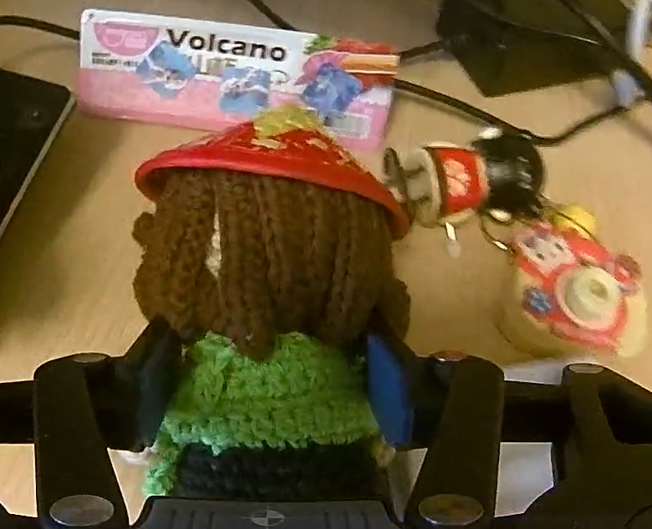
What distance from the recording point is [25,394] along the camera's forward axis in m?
0.09

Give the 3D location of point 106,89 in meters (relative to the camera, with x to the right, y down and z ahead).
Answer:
(-0.086, -0.068, 0.229)

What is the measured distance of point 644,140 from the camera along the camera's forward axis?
11.45 inches

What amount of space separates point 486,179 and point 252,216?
122 millimetres

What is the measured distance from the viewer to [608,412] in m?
0.09

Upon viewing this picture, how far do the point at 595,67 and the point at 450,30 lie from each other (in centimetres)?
7.8

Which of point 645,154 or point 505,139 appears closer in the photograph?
point 505,139

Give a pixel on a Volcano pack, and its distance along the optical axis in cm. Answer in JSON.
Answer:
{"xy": [237, 73], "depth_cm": 23.0}

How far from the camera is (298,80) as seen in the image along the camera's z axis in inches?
9.16

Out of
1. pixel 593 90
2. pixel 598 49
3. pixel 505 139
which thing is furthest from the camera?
pixel 593 90

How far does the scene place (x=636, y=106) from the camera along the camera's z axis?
30.4 centimetres

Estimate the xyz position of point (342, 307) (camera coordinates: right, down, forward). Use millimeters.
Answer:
(3, 9, 130)

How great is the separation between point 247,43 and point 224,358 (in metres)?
0.14

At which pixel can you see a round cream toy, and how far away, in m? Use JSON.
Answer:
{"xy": [580, 302], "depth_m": 0.203}

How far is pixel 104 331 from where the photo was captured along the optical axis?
19.1 cm

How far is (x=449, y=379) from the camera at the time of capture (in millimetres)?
105

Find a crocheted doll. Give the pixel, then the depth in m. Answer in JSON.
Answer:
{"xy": [263, 261], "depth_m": 0.128}

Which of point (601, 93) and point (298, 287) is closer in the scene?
point (298, 287)

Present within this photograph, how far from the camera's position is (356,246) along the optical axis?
13.5cm

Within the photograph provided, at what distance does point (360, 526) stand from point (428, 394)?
0.04 m
